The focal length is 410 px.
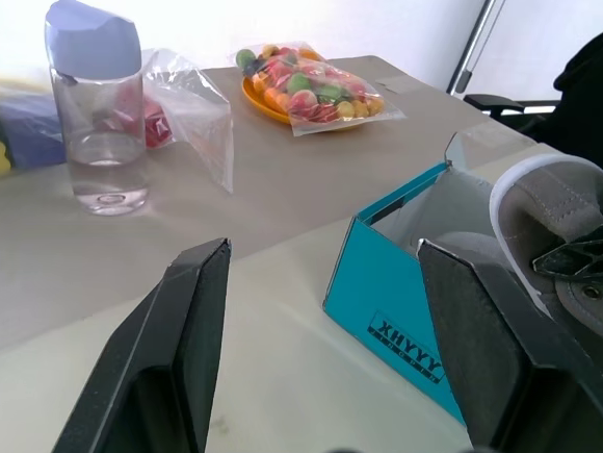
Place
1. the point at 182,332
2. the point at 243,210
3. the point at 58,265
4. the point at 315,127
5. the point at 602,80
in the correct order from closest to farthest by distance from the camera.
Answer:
the point at 182,332, the point at 58,265, the point at 243,210, the point at 315,127, the point at 602,80

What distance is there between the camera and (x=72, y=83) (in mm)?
259

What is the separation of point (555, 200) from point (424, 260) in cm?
14.7

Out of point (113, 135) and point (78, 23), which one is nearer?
point (78, 23)

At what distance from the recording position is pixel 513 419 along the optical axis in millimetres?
64

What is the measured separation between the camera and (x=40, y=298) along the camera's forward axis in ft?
0.887

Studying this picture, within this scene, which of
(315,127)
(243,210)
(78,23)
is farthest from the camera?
(315,127)

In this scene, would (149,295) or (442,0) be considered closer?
(149,295)

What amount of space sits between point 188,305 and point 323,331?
234 mm

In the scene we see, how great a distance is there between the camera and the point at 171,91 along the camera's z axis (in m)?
0.383

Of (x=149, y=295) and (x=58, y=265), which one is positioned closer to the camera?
(x=149, y=295)

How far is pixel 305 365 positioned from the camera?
269 millimetres

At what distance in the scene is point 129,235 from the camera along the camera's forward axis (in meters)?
0.334

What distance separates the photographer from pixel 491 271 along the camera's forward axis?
7.7cm

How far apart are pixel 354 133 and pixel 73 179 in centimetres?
35.1

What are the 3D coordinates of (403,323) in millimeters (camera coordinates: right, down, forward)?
(62, 59, 248)

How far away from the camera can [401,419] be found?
246 millimetres

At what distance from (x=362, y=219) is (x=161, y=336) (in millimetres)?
193

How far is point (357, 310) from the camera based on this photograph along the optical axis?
0.894 feet

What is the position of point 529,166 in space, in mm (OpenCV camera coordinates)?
(118, -31, 213)

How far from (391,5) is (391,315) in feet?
2.726

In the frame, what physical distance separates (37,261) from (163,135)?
152 mm

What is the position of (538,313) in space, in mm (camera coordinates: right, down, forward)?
(39, 14, 67)
